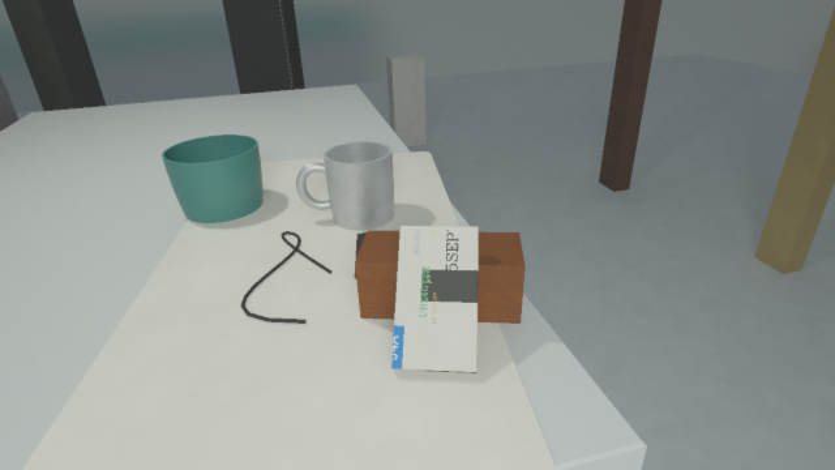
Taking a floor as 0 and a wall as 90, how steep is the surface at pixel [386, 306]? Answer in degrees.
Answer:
Approximately 90 deg
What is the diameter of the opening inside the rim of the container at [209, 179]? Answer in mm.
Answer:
Approximately 94 mm
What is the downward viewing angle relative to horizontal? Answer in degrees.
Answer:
Approximately 28 deg
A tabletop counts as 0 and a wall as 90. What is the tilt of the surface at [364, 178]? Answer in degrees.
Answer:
Approximately 89 deg
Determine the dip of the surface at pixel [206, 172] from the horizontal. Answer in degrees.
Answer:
Approximately 88 deg
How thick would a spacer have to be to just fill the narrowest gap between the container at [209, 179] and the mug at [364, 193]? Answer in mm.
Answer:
Approximately 61 mm
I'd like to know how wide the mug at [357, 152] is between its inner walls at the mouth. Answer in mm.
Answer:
Approximately 63 mm
